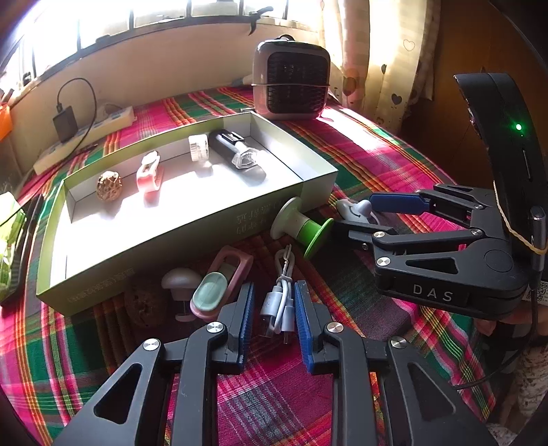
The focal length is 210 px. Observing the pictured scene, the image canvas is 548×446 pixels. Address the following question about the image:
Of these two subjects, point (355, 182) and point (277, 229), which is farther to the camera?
point (355, 182)

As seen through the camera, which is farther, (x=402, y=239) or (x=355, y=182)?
(x=355, y=182)

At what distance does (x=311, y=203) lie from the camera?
0.170m

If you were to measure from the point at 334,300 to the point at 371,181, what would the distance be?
152 millimetres

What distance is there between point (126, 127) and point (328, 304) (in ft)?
1.394

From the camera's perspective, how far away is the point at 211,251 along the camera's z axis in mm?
139

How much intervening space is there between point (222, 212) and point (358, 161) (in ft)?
0.647

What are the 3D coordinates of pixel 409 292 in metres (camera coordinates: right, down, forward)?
(0.064, 0.028, 0.082)

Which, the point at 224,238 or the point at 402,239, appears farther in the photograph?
the point at 224,238

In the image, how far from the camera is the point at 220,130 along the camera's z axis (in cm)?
21.5

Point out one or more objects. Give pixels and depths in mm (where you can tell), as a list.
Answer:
- shallow green box (192, 237): 120 mm
- bundled white USB cable (279, 302)
- walnut (109, 184): 150 mm
- black light (236, 151): 191 mm
- small fan heater (291, 81): 242 mm
- white roll (199, 147): 190 mm

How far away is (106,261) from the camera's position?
91 mm

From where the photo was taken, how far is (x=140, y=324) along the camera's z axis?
0.305ft

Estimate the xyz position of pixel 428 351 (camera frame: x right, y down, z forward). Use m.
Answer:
(0.111, 0.084, 0.102)

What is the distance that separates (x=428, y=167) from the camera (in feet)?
0.883

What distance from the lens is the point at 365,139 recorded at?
11.58 inches

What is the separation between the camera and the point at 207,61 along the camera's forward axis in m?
0.381

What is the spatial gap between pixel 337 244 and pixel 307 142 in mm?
163
